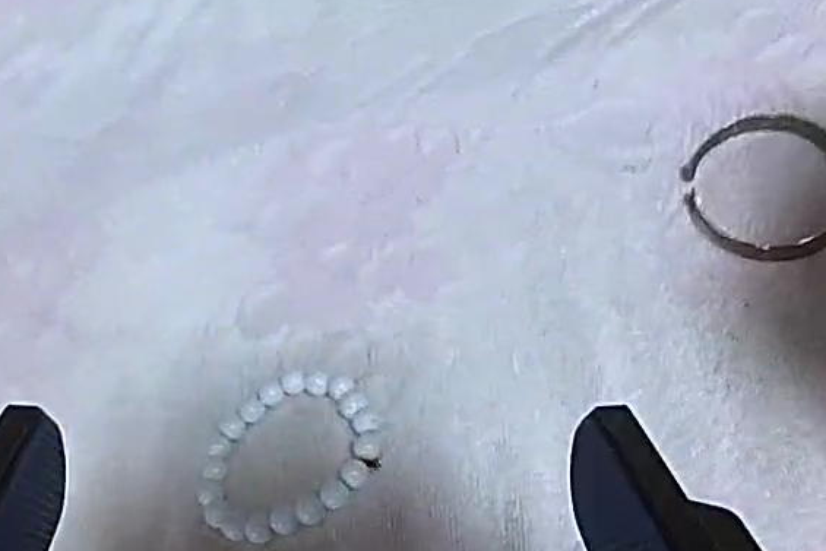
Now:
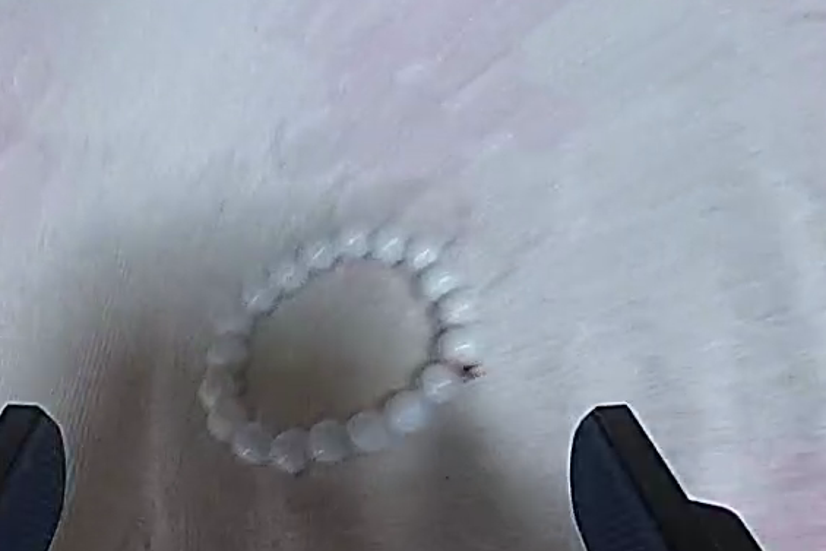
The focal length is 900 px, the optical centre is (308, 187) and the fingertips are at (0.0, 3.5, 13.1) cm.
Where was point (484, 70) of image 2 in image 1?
[386, 243]
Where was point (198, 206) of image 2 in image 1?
[187, 365]
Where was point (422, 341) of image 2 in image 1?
[344, 445]
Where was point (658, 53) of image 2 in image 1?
[511, 215]
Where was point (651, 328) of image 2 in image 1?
[501, 421]
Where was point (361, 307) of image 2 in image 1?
[303, 426]
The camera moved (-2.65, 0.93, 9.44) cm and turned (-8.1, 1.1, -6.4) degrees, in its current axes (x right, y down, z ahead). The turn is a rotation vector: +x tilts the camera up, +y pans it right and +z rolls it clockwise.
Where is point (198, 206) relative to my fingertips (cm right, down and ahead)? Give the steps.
Match in image 1: (187, 365)
Lens distortion: small
Corrected for the turn = (187, 365) rotated by (8.1, -1.1, 6.4) degrees = (160, 221)
Parallax in x = 160 - 198 = -38 px
Pixels from centre = 160 - 308 = -148 px
Depth = (focal length * move right - pixels from centre * move ahead) / parallax = (900 * (-2.65) - (-148) * 9.44) / (-38) = (-2385 - (-1397.12)) / (-38) = -987.88 / (-38) = 26.0 cm
Right of the camera = (x - centre x) * depth / focal length = (198 - 308) * 26.0 / 900 = -3.2 cm
Down from the camera = (y - centre y) * depth / focal length = (206 - 187) * 26.0 / 900 = 0.5 cm
Offset = (right, down, depth) - fingertips = (-3.2, 0.5, 26.0) - (0.0, 3.5, 13.1) = (-3.2, -3.0, 12.9) cm
Between the fingers? no
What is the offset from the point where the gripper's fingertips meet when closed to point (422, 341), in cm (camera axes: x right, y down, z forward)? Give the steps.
Match in image 1: (344, 445)
Lens distortion: small
Corrected for the turn = (344, 445) rotated by (8.1, -1.1, 6.4) degrees = (305, 313)
Parallax in x = 305 - 422 = -117 px
Pixels from centre = 305 - 308 = -3 px
Depth = (focal length * move right - pixels from centre * move ahead) / parallax = (900 * (-2.65) - (-3) * 9.44) / (-117) = (-2385 - (-28.32)) / (-117) = -2356.68 / (-117) = 20.1 cm
Right of the camera = (x - centre x) * depth / focal length = (422 - 308) * 20.1 / 900 = 2.5 cm
Down from the camera = (y - centre y) * depth / focal length = (341 - 187) * 20.1 / 900 = 3.4 cm
Offset = (right, down, depth) - fingertips = (2.5, 3.4, 20.1) - (0.0, 3.5, 13.1) = (2.5, -0.1, 7.0) cm
Between the fingers? no
